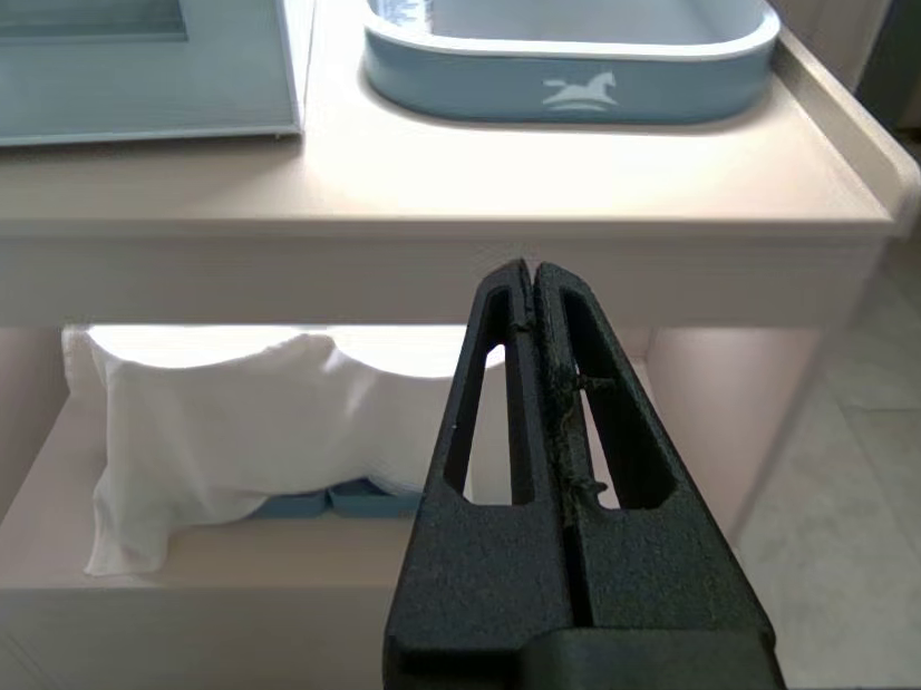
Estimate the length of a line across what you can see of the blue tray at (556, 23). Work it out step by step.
Real size ≈ 31.6 cm
Edge pixels: (364, 20), (779, 27)
Apparent size = √((779 - 364)² + (27 - 20)²) = 415 px
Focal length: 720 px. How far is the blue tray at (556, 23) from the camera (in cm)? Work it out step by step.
Distance = focal length × real size / apparent size = 720 × 31.6 / 415 = 54.8 cm
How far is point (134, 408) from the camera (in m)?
0.729
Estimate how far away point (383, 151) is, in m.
0.510
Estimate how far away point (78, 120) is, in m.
0.474
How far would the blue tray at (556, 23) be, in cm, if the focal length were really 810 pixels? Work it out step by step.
Distance = focal length × real size / apparent size = 810 × 31.6 / 415 = 61.7 cm
